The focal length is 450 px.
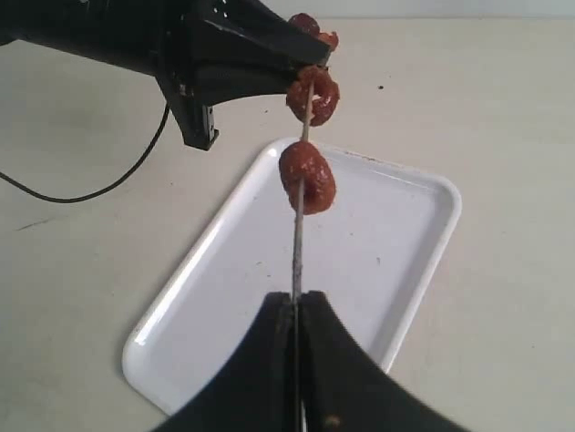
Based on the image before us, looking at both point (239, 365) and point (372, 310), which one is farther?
point (372, 310)

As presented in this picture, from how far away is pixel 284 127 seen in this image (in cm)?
46.2

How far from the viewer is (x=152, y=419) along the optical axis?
34.1 centimetres

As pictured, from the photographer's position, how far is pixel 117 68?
0.611 m

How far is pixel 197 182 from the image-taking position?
0.456 m

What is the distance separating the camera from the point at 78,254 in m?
0.449

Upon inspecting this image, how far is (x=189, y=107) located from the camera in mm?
256

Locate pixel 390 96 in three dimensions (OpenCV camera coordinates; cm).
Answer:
(10.2, -11.9, 44.4)

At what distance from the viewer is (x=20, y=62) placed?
69.4 centimetres

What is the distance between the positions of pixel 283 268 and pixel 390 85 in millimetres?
220

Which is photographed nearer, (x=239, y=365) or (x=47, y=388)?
(x=239, y=365)

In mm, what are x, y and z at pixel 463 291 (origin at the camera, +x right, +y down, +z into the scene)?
(126, 54, 325)

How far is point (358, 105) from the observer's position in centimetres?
45.0

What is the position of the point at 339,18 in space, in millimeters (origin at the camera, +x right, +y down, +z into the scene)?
(62, -236, 532)

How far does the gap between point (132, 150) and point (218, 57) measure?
32.5cm

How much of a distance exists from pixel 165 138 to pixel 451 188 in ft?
1.028

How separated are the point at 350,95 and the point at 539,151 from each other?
0.183m

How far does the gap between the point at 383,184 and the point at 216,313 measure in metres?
0.178

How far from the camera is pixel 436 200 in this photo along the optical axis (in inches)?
14.38

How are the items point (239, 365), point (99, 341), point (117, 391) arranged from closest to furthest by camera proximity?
point (239, 365), point (117, 391), point (99, 341)

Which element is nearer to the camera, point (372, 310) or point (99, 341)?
point (372, 310)

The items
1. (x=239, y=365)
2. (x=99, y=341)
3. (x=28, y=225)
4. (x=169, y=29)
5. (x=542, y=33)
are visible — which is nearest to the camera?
(x=239, y=365)
